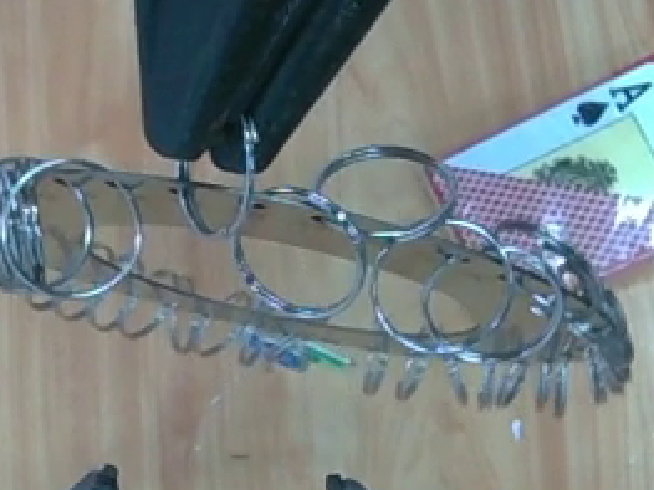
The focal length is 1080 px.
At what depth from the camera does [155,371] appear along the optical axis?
0.421 metres

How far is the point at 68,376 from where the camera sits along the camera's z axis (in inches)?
16.84

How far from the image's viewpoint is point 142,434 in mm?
415

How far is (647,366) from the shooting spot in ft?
1.264

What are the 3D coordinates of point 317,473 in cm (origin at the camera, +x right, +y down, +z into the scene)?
(-0.4, 8.6, 39.8)

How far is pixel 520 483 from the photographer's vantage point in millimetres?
383

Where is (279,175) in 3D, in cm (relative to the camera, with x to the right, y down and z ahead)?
(-2.0, -2.6, 43.1)

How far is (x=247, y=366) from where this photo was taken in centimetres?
41.4

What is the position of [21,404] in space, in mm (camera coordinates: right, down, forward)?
(-126, 65, 429)

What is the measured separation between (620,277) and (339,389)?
10.8 cm

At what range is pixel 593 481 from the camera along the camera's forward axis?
0.378 meters

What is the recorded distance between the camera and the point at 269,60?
0.146 metres

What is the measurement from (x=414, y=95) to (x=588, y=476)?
157mm

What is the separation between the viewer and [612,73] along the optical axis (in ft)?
1.292

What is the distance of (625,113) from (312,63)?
264 mm
